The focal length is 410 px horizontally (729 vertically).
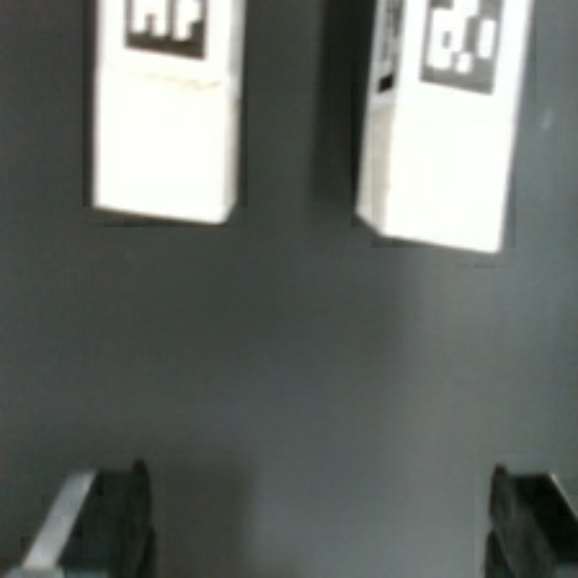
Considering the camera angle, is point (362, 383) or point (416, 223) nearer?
point (416, 223)

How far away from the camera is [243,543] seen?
0.142 metres

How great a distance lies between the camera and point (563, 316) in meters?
0.140

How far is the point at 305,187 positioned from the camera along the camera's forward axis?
0.130 m

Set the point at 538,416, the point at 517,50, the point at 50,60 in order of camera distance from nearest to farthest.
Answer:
the point at 517,50, the point at 50,60, the point at 538,416

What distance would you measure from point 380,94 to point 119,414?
0.327 feet

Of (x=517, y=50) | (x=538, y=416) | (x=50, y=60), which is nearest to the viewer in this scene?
(x=517, y=50)

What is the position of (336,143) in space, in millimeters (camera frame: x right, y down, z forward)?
(14, -25, 129)

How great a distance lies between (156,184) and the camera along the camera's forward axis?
0.323 feet

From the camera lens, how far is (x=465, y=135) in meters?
0.101

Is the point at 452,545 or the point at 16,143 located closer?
the point at 16,143

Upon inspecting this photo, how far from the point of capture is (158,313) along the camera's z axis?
0.132m

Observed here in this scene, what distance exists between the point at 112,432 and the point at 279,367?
2.22 inches

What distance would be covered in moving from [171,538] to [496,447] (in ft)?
0.375

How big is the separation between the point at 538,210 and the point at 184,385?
0.122 metres

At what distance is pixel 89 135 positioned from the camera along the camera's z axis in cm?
12.5

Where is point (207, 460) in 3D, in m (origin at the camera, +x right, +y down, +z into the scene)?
(-0.029, 0.034, 0.138)

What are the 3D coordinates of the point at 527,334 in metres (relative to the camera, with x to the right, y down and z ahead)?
(0.080, 0.010, 0.140)

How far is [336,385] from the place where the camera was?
13.8cm

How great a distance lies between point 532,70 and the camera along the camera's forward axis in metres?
0.131

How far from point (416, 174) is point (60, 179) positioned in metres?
0.105

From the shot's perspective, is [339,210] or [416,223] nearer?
[416,223]

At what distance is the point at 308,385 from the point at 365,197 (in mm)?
40
